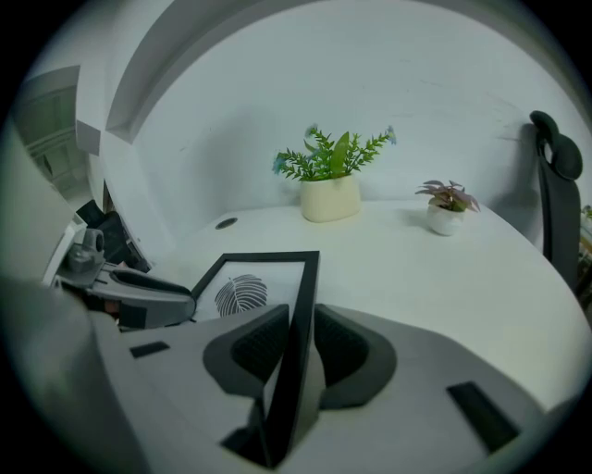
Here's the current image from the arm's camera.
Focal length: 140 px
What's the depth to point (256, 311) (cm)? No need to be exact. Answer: 9 cm
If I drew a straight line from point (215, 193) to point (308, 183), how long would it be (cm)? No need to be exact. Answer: 40 cm
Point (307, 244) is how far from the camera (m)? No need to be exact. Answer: 0.22 m
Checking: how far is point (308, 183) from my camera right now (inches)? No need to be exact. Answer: 10 in
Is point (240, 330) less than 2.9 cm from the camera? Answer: no
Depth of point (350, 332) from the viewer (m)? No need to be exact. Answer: 0.06 m
